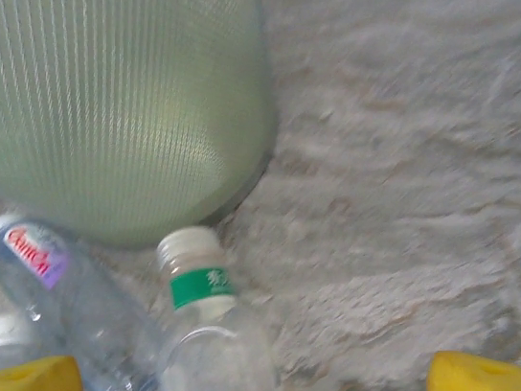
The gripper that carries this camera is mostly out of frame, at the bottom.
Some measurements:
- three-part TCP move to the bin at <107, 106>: Left: 56 mm, then up: 54 mm, then forward: 80 mm.
